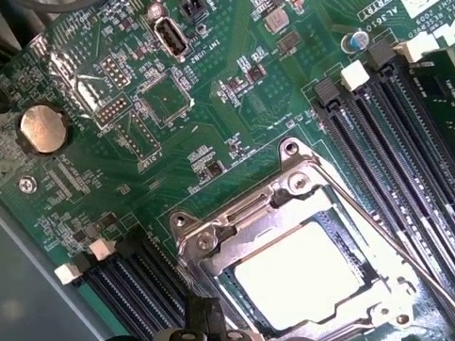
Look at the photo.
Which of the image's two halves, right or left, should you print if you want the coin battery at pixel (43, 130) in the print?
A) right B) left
B
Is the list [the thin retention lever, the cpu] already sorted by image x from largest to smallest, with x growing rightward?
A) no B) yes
B
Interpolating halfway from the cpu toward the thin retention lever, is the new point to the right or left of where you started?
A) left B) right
B
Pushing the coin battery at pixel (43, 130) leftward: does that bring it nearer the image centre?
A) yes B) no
B
